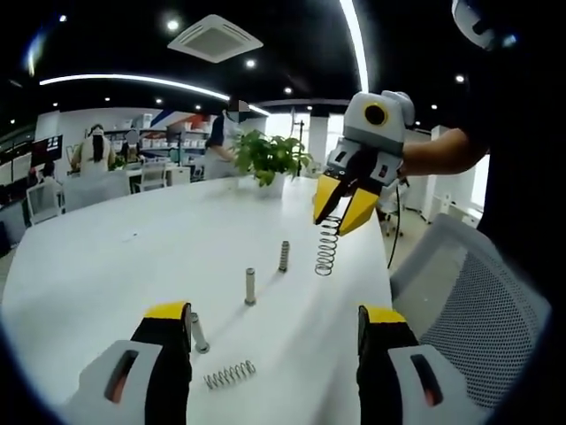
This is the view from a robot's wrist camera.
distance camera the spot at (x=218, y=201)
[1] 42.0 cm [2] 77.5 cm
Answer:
[2]
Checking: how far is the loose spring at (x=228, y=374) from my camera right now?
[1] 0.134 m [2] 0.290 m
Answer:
[1]
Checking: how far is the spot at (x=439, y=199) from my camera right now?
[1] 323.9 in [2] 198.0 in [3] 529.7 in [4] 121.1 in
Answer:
[4]
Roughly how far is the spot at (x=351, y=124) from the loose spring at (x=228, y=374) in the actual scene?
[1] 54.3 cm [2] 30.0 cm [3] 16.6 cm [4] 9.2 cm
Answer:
[2]
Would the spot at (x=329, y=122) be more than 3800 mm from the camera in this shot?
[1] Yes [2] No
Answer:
[1]
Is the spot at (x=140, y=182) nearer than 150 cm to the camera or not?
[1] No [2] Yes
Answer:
[1]
